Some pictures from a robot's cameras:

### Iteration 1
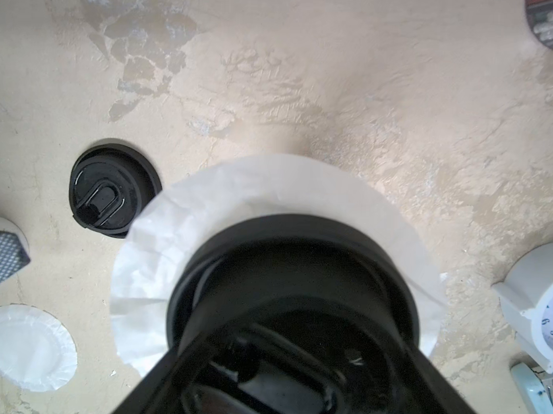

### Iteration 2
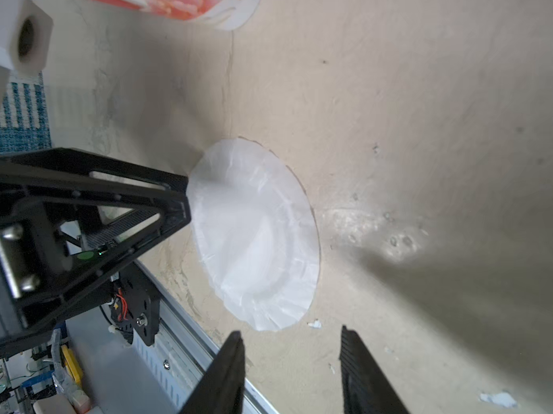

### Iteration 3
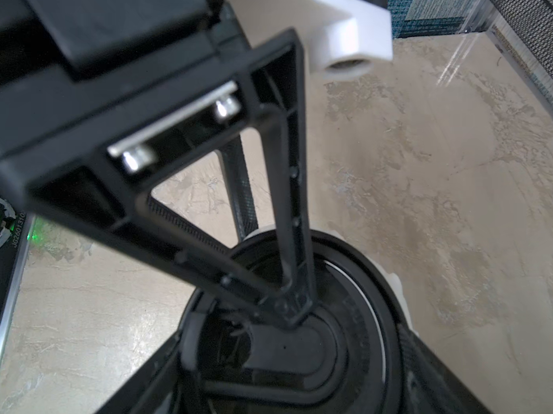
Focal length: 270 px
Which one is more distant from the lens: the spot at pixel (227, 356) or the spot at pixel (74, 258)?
spot at pixel (74, 258)

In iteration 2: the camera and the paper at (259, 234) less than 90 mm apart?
Nope

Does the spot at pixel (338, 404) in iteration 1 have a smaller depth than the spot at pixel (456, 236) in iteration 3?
Yep

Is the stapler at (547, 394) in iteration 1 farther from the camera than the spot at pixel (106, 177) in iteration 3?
Yep

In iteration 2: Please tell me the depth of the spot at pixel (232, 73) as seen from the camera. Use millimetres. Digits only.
154

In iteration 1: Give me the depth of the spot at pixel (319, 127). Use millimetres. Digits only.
249

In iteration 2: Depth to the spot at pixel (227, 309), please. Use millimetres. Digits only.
205

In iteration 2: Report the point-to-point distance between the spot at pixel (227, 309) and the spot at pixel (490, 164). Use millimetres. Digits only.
182

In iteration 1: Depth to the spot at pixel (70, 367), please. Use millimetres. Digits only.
354

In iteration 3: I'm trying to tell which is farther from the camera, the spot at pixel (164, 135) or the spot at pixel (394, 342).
spot at pixel (394, 342)

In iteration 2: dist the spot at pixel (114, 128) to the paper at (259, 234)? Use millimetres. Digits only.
210

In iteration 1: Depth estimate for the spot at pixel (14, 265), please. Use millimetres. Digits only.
117

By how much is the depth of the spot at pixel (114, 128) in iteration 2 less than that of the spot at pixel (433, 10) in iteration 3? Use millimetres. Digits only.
209

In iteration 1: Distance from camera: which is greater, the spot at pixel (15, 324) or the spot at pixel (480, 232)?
spot at pixel (15, 324)

